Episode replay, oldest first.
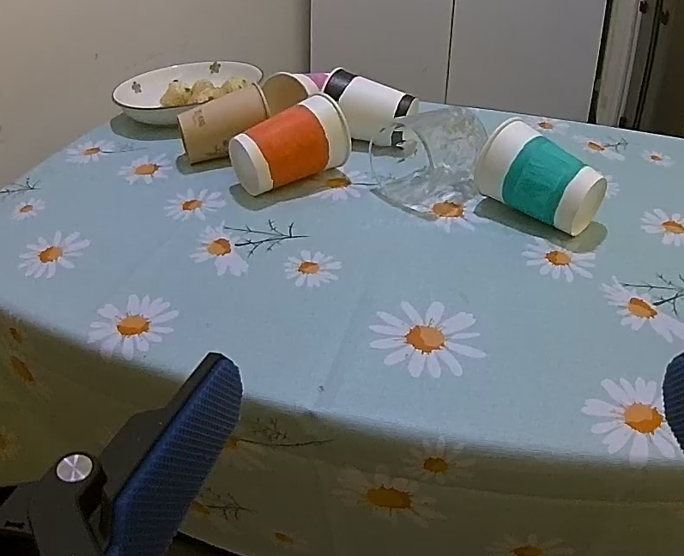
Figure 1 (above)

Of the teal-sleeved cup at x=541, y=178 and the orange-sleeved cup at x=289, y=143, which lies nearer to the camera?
The teal-sleeved cup

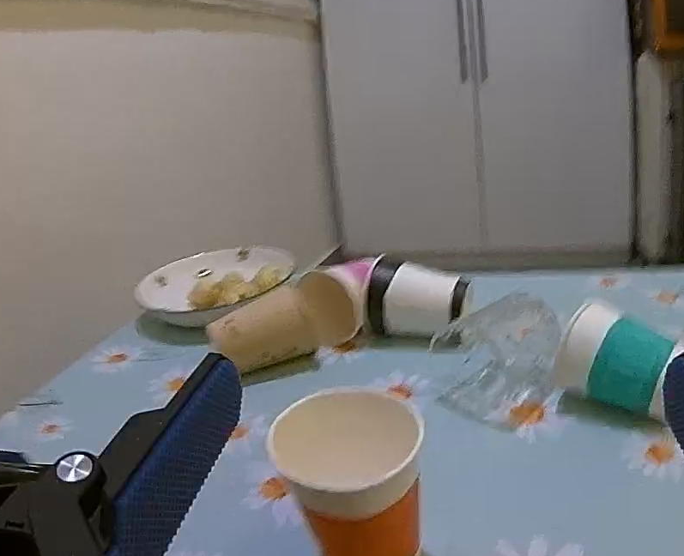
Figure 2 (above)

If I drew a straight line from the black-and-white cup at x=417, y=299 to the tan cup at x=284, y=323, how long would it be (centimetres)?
12.1 cm

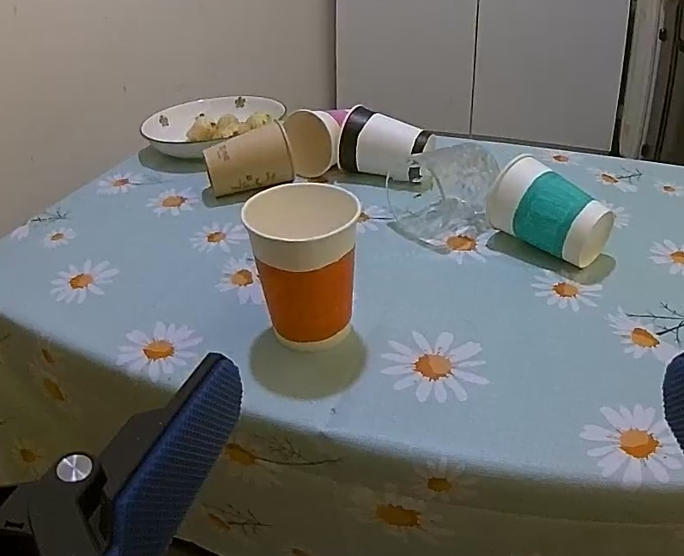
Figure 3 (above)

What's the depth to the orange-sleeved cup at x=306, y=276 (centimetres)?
30.1 cm

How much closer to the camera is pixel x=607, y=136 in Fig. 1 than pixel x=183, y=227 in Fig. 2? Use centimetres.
55.7 cm

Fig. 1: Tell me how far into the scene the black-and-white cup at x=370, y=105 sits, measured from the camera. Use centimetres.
50.5 cm

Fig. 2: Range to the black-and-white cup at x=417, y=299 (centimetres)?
47.2 cm

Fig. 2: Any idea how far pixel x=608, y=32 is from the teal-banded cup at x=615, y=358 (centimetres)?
143.9 cm

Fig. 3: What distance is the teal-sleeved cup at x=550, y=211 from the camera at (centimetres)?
38.7 cm

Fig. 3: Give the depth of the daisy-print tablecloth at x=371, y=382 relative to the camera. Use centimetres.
31.6 cm

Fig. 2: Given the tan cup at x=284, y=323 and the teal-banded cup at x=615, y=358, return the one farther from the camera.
The tan cup

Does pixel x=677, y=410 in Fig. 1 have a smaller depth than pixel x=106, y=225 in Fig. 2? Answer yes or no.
Yes

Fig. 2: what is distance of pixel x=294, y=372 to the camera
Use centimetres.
47.1 cm

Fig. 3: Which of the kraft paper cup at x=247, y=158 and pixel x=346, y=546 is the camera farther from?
The kraft paper cup at x=247, y=158

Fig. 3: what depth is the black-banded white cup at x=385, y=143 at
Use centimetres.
53.3 cm

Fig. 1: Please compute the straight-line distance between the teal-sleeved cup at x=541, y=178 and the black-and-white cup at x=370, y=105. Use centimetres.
20.6 cm

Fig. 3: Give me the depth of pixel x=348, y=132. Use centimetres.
54.1 cm

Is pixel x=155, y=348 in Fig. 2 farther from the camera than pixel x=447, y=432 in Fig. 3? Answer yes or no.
Yes

